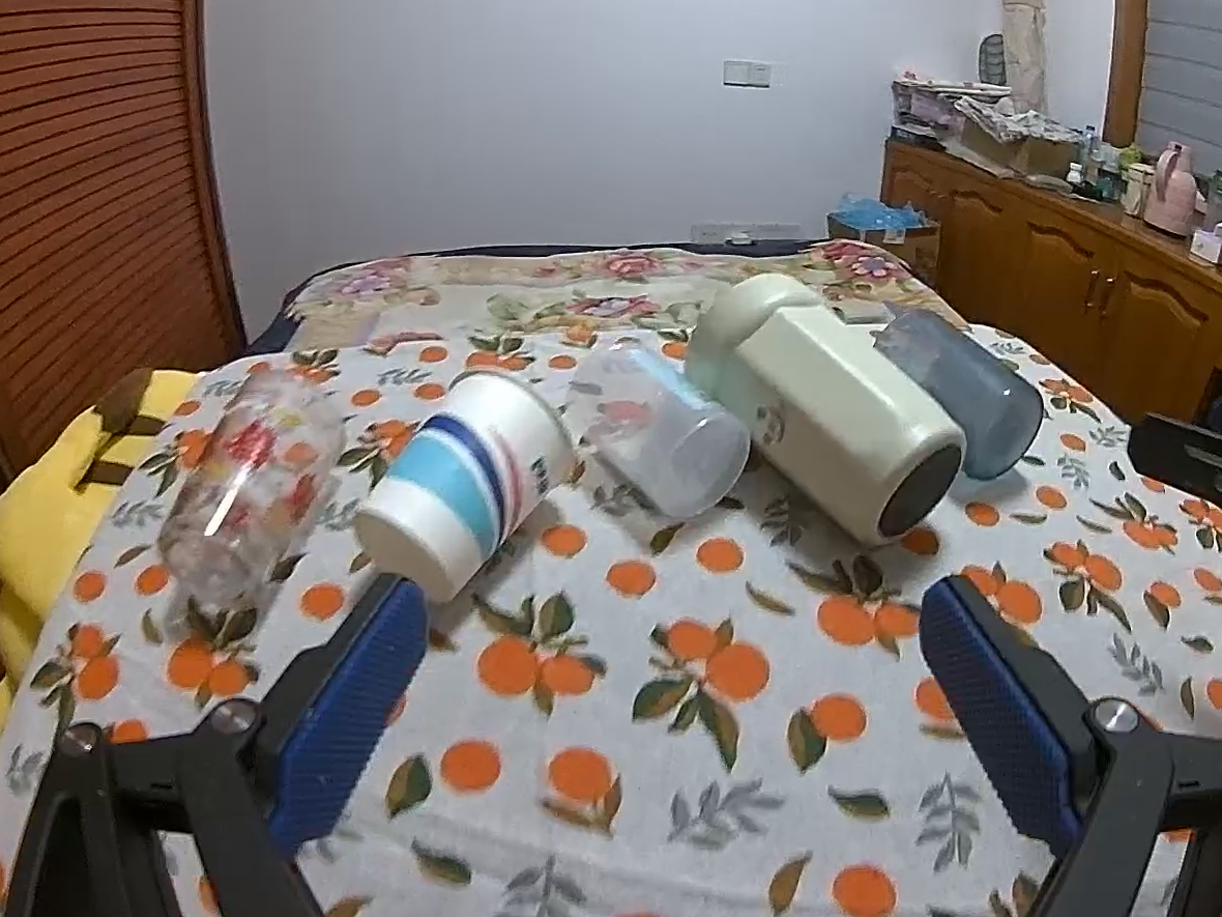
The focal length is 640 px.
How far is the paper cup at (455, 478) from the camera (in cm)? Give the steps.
True size ≈ 5.6 cm
Edges: (409, 443), (519, 526)
Size in the image = sqrt((519 - 409)^2 + (526 - 443)^2) = 138 px
Distance = focal length * true size / size in the image = 640 * 5.6 / 138 = 26.0 cm
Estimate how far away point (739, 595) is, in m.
0.259
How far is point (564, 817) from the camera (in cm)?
16.8
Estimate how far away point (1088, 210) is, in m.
1.374
